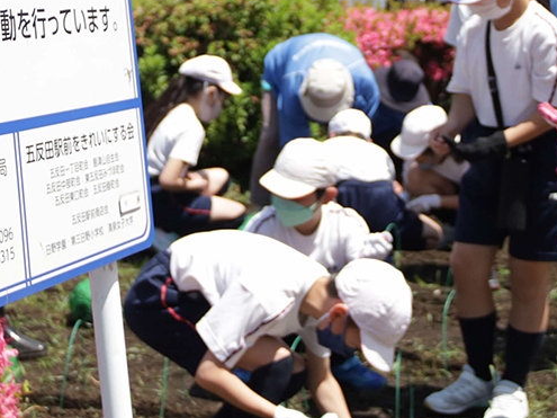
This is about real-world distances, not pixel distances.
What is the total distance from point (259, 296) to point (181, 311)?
37 cm

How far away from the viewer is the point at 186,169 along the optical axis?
521 centimetres

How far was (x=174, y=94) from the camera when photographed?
17.8 ft

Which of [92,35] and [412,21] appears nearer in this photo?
[92,35]

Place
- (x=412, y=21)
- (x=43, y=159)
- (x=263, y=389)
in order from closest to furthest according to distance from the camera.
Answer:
(x=43, y=159), (x=263, y=389), (x=412, y=21)

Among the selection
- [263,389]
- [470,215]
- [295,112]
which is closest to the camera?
[263,389]

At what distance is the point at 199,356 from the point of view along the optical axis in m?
3.34

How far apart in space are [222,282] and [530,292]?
44.5 inches

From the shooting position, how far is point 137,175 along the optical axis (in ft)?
7.74

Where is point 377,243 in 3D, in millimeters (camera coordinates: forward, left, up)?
(3667, -327, -115)

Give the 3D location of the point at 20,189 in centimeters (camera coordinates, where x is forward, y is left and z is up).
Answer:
(201, 46, 4)

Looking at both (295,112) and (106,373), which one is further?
(295,112)

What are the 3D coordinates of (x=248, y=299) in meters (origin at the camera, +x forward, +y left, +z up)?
(3.03, 0.08, -0.24)

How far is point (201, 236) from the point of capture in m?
3.41

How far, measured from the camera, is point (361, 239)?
12.2ft

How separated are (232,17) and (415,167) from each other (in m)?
1.61

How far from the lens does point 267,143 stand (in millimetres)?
5663

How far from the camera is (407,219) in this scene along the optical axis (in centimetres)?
566

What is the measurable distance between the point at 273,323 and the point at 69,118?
1.19 m

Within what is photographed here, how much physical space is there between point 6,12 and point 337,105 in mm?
3383

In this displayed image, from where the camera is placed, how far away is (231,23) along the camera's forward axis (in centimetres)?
680

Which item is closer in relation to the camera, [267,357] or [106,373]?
[106,373]

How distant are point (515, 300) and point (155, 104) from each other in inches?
94.1
